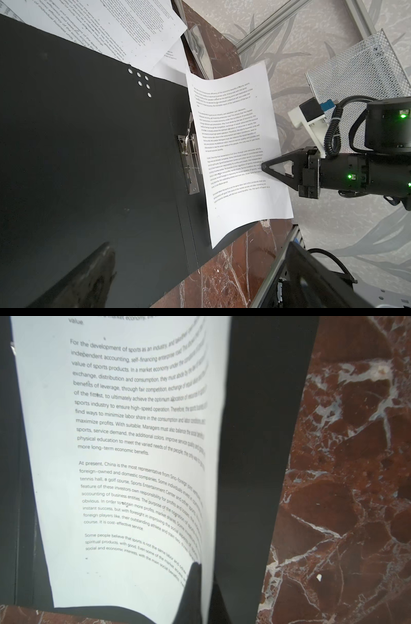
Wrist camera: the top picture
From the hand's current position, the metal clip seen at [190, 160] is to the left.
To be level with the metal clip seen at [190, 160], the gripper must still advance 21 cm.
